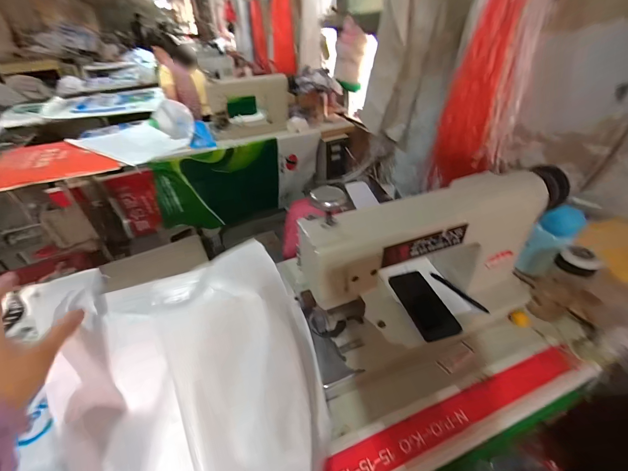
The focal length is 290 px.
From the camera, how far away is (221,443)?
0.927 ft

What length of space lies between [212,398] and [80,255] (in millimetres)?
1720

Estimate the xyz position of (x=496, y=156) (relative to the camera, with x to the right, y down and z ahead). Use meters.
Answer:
(0.662, -0.285, 1.053)

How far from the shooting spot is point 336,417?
49.0 cm

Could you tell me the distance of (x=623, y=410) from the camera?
0.55m

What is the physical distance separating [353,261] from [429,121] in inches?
50.89

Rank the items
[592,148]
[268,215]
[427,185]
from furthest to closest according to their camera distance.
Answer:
1. [268,215]
2. [427,185]
3. [592,148]

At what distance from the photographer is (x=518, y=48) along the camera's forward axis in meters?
0.88

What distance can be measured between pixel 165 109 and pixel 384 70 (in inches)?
50.35

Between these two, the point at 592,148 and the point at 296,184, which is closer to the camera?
the point at 592,148

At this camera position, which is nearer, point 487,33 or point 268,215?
point 487,33

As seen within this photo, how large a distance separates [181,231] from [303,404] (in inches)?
73.43

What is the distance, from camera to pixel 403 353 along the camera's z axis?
500 millimetres

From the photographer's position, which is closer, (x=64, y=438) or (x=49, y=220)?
(x=64, y=438)

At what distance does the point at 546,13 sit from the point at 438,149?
0.48 m

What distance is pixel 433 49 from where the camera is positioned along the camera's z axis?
49.17 inches

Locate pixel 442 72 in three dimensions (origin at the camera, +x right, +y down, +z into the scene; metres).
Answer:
(0.562, -0.711, 1.270)

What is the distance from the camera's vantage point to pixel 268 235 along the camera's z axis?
2.15 metres

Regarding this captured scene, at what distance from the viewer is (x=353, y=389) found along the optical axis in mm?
504

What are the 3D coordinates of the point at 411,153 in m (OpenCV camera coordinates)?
(0.548, -0.459, 1.629)

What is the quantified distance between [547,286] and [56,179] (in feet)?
6.48

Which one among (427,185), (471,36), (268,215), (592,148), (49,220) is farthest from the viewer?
(268,215)

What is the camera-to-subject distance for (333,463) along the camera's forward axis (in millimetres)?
452
